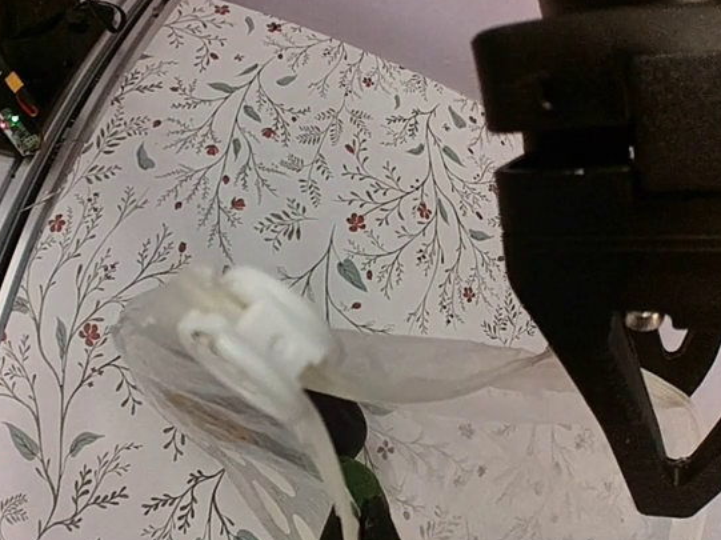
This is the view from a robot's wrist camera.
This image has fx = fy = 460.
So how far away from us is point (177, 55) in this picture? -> roughly 39.2 centimeters
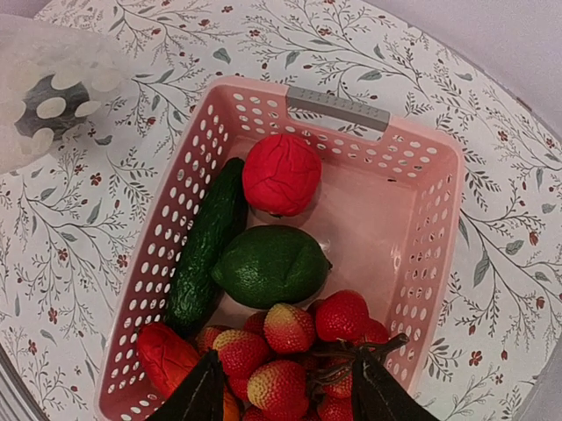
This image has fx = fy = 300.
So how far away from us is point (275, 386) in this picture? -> roughly 16.2 centimeters
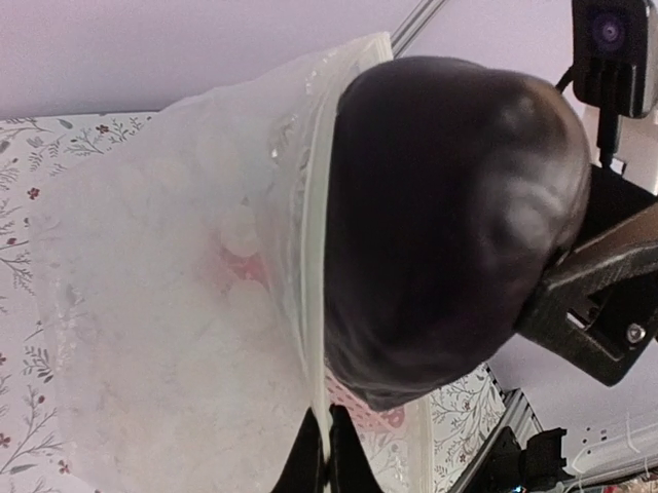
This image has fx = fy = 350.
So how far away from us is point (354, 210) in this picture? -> roughly 8.5 centimeters
